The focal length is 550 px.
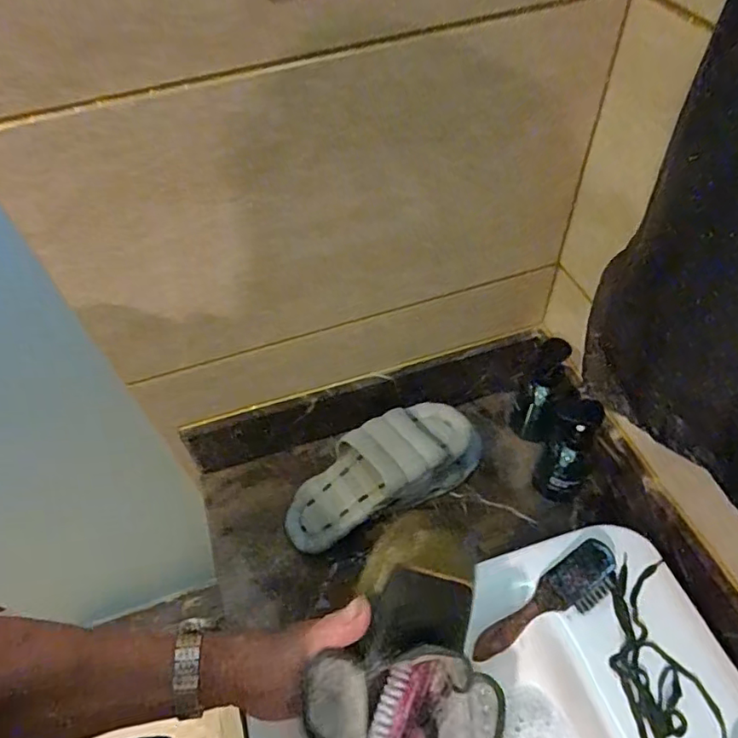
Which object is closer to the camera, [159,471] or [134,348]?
[134,348]

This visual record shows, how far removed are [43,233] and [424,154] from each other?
1.230 feet

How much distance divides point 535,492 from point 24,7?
751 millimetres

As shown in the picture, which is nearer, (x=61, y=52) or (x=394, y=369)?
(x=61, y=52)

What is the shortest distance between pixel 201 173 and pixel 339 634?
42.3 centimetres

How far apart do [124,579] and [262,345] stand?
1.408 feet

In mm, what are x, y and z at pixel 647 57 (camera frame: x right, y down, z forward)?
(288, -322, 571)

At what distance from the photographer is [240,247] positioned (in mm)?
603

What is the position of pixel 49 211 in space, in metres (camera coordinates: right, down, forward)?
(-0.282, -0.139, 0.488)

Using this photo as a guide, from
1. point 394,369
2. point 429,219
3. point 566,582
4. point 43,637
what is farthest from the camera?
point 394,369

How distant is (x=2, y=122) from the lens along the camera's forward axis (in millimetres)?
423

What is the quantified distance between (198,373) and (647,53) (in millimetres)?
608

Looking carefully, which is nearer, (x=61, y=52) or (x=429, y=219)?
(x=61, y=52)

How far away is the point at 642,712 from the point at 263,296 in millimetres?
566

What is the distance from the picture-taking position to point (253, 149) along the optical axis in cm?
52.9

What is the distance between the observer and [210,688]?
39.8 centimetres

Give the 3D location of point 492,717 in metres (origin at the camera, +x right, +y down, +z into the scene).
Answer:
(0.086, 0.241, 0.382)

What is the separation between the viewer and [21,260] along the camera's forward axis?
51.1 cm

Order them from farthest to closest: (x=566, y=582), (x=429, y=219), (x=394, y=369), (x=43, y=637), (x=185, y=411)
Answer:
(x=394, y=369)
(x=185, y=411)
(x=429, y=219)
(x=566, y=582)
(x=43, y=637)

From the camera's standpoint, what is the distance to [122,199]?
515 millimetres

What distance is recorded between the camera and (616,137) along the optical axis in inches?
25.03

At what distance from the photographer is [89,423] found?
27.62 inches

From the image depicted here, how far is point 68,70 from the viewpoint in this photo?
43.4 cm
